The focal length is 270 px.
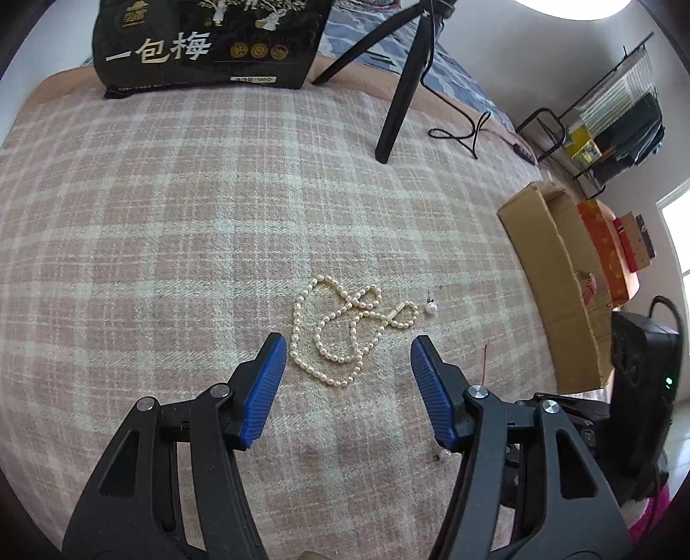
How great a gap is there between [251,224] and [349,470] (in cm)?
16.3

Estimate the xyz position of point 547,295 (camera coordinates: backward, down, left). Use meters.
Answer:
(-0.230, 0.026, -0.220)

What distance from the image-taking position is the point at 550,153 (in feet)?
4.040

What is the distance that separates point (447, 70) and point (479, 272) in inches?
26.84

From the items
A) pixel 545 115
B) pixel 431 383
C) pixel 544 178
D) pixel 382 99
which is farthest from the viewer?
pixel 545 115

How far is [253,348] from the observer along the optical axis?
0.134 meters

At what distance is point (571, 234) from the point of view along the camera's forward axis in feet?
0.992

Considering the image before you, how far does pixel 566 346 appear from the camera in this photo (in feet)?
0.689

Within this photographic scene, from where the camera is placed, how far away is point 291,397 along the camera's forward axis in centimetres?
13.2

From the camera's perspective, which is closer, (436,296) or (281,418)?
(281,418)

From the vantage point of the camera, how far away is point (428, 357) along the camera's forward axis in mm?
96

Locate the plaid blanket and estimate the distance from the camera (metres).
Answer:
[173,224], 0.138 metres

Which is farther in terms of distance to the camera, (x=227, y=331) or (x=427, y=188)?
(x=427, y=188)

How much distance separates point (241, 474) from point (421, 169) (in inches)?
11.31

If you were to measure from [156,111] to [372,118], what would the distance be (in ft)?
0.724

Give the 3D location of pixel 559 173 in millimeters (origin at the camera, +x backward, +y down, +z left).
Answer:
(-1647, -860, -1853)

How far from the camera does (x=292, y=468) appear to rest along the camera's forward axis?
0.115 m

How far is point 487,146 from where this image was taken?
347 mm
